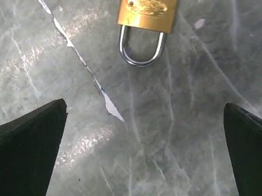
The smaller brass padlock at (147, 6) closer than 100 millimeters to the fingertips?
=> yep
